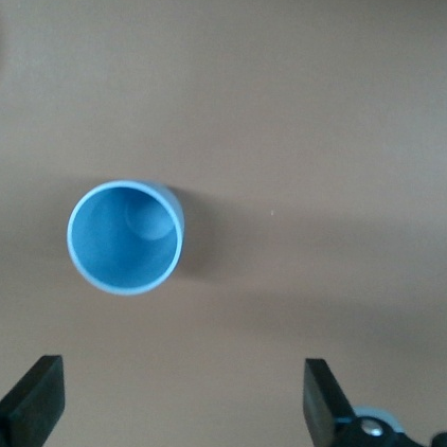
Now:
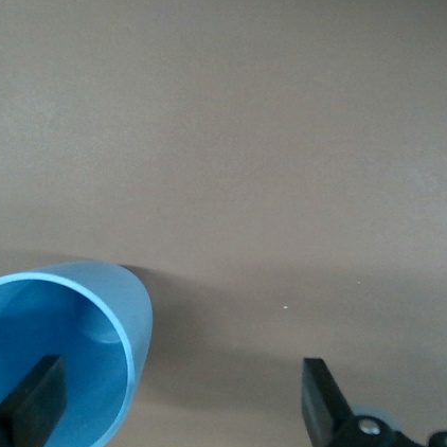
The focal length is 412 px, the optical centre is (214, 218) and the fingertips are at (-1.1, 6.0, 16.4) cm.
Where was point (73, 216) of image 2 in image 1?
[124, 152]
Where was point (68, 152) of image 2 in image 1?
[118, 105]
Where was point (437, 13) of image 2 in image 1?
out of view
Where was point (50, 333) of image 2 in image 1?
[116, 232]
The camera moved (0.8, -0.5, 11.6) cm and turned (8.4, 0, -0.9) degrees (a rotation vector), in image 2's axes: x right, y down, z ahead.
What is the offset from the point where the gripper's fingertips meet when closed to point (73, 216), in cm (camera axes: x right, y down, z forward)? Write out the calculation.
Same point in image 1: (124, 152)
Lens distortion: small
Corrected for the turn = (124, 152) rotated by (-8.4, 0, 0.9) degrees = (126, 212)
Parallax in x = 126 - 73 = 53 px
Pixels from centre = 126 - 214 = -88 px
Depth = (focal length * move right - pixels from centre * move ahead) / parallax = (412 * 0.8 - (-88) * 11.6) / 53 = (329.6 - (-1020.8)) / 53 = 1350.4 / 53 = 25.5 cm
Right of the camera = (x - centre x) * depth / focal length = (73 - 214) * 25.5 / 412 = -8.7 cm
Down from the camera = (y - centre y) * depth / focal length = (216 - 218) * 25.5 / 412 = -0.1 cm
From the fingertips = (right, down, depth) - fingertips = (-8.7, -0.1, 25.5) - (-1.1, 6.0, 16.4) = (-7.6, -6.1, 9.1) cm
Is that point where the fingertips would close? no
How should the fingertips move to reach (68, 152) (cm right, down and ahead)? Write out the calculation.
Same point in image 1: (118, 105)
Lens distortion: small
Corrected for the turn = (118, 105) rotated by (-8.4, 0, 0.9) degrees = (122, 166)
Parallax in x = 122 - 68 = 54 px
Pixels from centre = 122 - 214 = -92 px
Depth = (focal length * move right - pixels from centre * move ahead) / parallax = (412 * 0.8 - (-92) * 11.6) / 54 = (329.6 - (-1067.2)) / 54 = 1396.8 / 54 = 25.9 cm
Right of the camera = (x - centre x) * depth / focal length = (68 - 214) * 25.9 / 412 = -9.2 cm
Down from the camera = (y - centre y) * depth / focal length = (152 - 218) * 25.9 / 412 = -4.1 cm
From the fingertips = (right, down, depth) - fingertips = (-9.2, -4.1, 25.9) - (-1.1, 6.0, 16.4) = (-8.1, -10.1, 9.5) cm
Is that point where the fingertips would close? no
